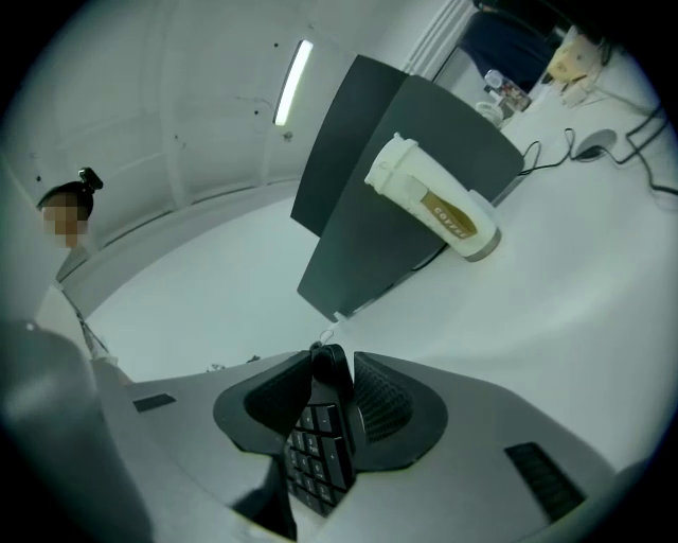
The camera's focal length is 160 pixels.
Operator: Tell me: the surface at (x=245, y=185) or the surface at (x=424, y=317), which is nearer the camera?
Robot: The surface at (x=424, y=317).
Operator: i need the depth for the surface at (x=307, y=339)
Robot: Approx. 1.39 m.
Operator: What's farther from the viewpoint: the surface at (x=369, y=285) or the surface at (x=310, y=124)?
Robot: The surface at (x=310, y=124).
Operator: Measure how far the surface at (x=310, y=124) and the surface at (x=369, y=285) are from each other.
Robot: Approx. 3.67 m.
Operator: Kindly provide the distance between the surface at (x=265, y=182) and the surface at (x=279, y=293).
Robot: Approx. 2.47 m.
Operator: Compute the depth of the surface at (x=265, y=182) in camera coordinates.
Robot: Approx. 2.79 m.
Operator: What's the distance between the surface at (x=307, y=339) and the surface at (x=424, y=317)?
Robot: Approx. 1.36 m.
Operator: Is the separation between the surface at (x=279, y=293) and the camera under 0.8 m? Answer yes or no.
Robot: No.
